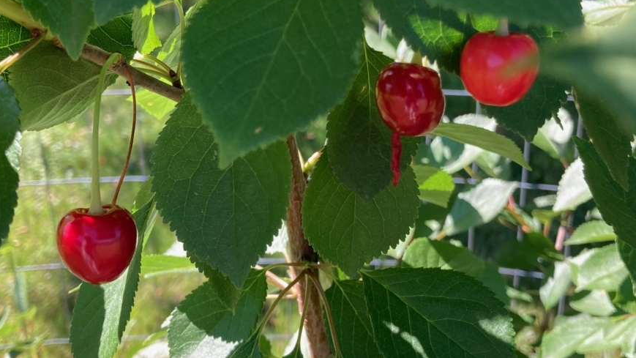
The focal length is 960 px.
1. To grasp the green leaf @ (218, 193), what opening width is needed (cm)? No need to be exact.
4 cm
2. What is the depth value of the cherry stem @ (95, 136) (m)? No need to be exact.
0.25 m
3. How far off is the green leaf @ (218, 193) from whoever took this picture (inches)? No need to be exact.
10 in
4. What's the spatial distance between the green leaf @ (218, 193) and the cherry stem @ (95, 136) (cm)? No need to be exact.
4 cm
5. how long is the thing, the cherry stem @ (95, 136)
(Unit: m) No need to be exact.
0.04 m
